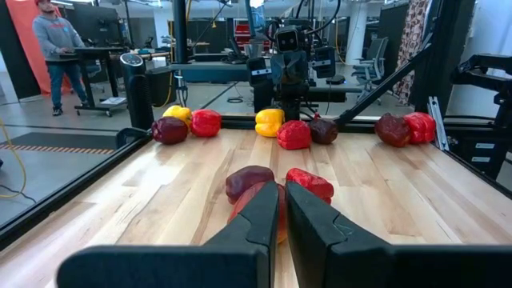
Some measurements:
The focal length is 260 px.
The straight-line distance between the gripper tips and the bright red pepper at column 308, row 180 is 269 millimeters.
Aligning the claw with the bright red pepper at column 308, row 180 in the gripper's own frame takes 60 millimeters to the right and 116 millimeters down.
